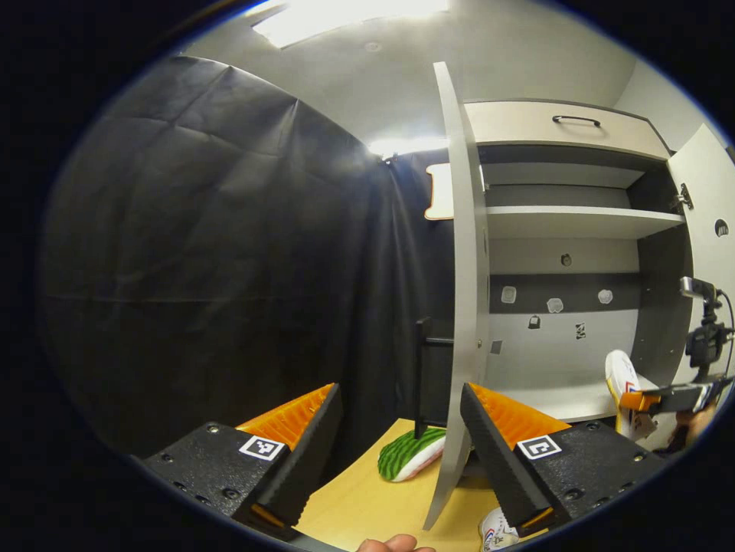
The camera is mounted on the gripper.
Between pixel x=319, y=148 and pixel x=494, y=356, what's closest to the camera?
pixel x=494, y=356
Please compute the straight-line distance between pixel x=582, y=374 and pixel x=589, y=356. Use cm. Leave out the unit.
6.3
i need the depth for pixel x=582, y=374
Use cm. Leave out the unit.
43.5
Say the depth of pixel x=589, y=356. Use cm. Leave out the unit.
43.2
